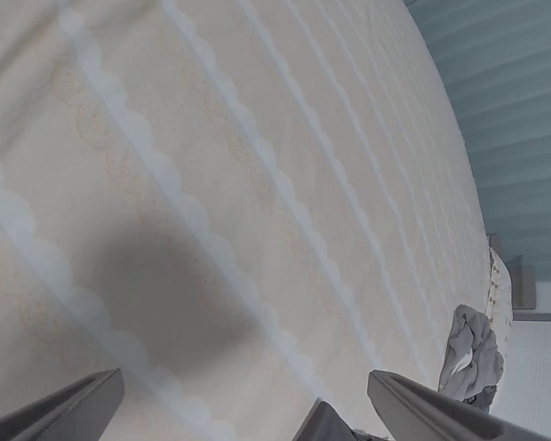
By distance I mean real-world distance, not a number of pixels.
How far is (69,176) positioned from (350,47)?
37.3 centimetres

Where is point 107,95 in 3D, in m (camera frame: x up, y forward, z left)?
(0.071, 0.122, 0.089)

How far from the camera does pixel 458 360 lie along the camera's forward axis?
0.46 m

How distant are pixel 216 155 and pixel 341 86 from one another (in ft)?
0.66

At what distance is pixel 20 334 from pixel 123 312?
51 mm

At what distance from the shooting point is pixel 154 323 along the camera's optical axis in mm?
123

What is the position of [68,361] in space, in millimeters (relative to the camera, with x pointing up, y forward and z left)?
(-64, 91, 95)

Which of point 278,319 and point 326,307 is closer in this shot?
point 278,319

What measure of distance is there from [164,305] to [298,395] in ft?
0.44

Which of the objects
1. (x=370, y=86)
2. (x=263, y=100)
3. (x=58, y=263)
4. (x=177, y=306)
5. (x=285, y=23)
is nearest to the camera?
(x=58, y=263)

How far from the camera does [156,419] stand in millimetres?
112

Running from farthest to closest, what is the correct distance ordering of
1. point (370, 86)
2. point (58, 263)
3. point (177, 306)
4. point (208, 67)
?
point (370, 86) > point (208, 67) > point (177, 306) > point (58, 263)

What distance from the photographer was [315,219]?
22.2 cm

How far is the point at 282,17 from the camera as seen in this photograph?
240 mm

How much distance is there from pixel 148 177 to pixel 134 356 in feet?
0.31

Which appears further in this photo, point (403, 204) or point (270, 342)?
point (403, 204)

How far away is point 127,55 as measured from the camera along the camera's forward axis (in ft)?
0.43

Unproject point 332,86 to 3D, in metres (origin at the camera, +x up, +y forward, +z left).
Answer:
(0.145, 0.276, -0.064)

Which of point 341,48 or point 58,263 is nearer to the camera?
point 58,263

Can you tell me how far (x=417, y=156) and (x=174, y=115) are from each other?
0.42m

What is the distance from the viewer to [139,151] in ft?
0.43

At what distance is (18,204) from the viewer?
8.7cm

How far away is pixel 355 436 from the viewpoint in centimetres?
22.2
